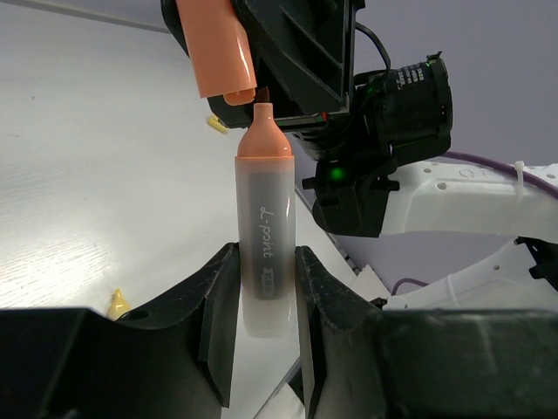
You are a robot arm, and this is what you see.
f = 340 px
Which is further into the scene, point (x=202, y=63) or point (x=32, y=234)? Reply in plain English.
Point (x=32, y=234) is further away.
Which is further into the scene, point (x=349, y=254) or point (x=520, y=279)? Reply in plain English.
Point (x=349, y=254) is further away.
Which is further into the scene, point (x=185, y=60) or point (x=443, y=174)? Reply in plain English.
Point (x=185, y=60) is further away.
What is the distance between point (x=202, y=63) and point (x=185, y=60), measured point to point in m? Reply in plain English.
Best guess: 0.724m.
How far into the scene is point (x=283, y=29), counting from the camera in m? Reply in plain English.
Somewhere near 0.148m.
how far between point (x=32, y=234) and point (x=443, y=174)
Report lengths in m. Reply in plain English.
Somewhere around 0.425m.
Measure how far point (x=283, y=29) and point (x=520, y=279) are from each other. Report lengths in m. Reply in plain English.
Roughly 0.350m in a straight line.
